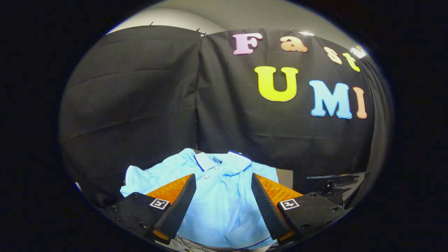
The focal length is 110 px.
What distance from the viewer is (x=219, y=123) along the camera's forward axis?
0.877 meters

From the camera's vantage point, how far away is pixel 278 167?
2.596ft

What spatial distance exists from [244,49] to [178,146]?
3.436ft

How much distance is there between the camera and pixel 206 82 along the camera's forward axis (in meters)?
0.814

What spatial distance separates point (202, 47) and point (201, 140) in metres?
0.980

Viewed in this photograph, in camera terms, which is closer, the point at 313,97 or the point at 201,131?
the point at 313,97

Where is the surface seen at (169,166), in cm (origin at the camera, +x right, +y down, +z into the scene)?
(-16.2, 11.3, 27.9)

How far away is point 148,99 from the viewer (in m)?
0.557

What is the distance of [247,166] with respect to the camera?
0.282 meters

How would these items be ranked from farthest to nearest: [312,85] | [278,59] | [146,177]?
[278,59] > [312,85] > [146,177]

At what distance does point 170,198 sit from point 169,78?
81.6cm

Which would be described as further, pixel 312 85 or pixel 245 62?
pixel 245 62

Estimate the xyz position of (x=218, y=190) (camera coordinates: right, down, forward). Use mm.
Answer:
(-17, 137, 201)

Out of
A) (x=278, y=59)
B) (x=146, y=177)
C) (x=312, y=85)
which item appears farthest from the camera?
(x=278, y=59)

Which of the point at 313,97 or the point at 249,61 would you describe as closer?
the point at 313,97

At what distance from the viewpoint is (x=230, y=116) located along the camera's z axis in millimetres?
848

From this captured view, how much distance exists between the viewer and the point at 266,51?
66.4 cm

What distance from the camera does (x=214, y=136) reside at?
0.899 m

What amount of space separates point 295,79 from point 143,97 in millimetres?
1021

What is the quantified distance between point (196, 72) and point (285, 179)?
3.188 ft

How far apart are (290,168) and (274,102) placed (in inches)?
23.19

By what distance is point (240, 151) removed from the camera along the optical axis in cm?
89.3

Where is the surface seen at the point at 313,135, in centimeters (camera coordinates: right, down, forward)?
(60.4, 3.8, 63.7)
